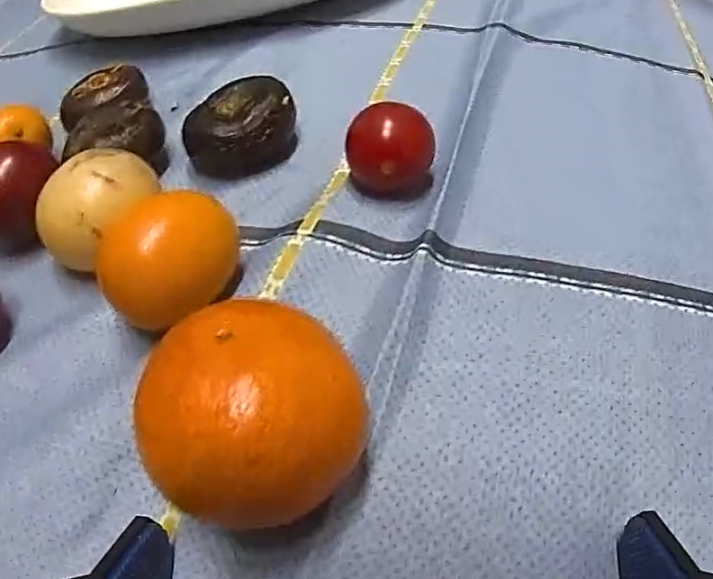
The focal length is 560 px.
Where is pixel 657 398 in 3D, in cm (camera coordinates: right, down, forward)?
(7.6, 2.6, 12.4)

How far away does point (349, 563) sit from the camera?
105 millimetres

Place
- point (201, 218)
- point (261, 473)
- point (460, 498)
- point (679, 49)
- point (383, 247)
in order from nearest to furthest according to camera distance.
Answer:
point (261, 473) < point (460, 498) < point (201, 218) < point (383, 247) < point (679, 49)

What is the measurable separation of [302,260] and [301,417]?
0.072 meters

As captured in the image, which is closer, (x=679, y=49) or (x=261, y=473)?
(x=261, y=473)

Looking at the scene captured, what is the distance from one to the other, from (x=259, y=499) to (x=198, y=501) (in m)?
0.011

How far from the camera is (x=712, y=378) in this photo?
12.6 centimetres

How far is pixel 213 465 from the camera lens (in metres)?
0.086

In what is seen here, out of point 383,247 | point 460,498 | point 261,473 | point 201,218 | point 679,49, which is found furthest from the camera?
point 679,49

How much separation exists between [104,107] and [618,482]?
0.215m

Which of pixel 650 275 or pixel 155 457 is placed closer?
pixel 155 457

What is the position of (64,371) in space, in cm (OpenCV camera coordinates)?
(-8.3, 2.1, 14.1)

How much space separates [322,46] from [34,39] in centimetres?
24.6

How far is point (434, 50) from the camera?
24.5cm

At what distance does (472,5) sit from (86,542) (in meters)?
0.310

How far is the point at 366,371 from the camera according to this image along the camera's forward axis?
0.134 metres

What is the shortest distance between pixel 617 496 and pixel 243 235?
5.10 inches

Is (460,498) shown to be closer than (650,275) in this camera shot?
Yes

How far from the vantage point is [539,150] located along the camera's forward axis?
0.190 meters

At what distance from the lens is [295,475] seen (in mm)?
89

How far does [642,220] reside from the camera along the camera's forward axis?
165mm

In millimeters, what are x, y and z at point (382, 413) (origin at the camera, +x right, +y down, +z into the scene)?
(6, 29, 127)

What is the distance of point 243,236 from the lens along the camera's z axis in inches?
6.74
